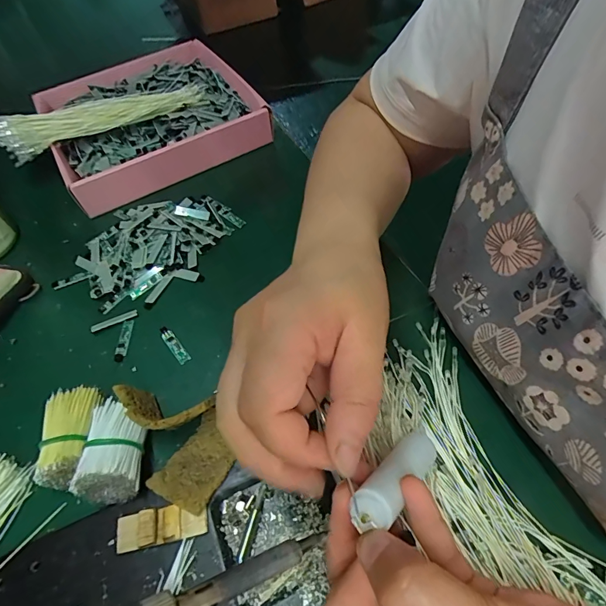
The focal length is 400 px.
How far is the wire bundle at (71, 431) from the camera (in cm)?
25.6
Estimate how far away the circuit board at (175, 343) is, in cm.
30.6
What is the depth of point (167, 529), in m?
0.222
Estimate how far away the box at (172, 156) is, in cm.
46.3
